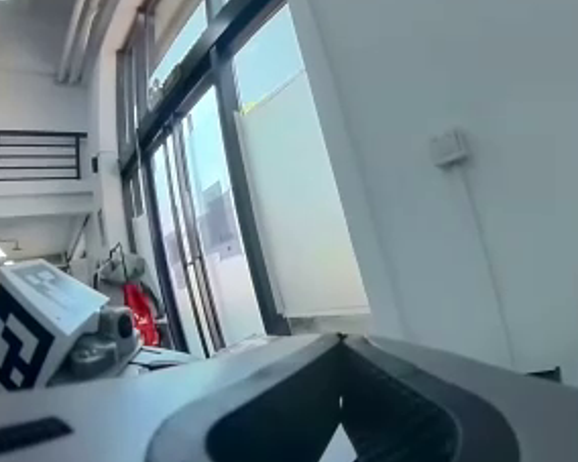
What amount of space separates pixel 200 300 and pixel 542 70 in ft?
8.199

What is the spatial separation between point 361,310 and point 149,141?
2.715 meters

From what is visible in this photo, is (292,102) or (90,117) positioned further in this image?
(90,117)

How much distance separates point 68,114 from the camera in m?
4.375

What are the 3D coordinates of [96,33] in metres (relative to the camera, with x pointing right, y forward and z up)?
(-2.992, 3.786, 2.789)

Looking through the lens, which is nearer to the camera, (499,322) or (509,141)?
(509,141)

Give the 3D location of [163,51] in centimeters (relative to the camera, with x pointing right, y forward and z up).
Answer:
(-143.8, 299.8, 189.8)

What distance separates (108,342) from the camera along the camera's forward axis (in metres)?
0.199

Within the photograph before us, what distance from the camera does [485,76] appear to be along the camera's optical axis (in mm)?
585

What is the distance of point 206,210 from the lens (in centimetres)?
227.3

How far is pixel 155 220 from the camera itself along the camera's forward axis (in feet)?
9.931

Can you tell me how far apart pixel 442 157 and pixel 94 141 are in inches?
182.18

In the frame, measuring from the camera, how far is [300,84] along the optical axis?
1.478 metres

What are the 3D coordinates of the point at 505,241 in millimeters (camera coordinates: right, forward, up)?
(505, 614, -36)

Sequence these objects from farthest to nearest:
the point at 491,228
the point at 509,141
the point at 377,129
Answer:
1. the point at 377,129
2. the point at 491,228
3. the point at 509,141

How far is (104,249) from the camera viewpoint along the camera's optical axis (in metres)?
3.753

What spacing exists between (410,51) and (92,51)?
5.334 m

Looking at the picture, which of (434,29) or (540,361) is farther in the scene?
(434,29)

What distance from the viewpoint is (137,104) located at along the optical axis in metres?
3.342

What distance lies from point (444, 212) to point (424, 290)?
224 millimetres

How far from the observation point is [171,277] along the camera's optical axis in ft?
9.504

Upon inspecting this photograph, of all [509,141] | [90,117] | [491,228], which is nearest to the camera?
[509,141]

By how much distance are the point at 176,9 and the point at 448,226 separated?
353.6cm
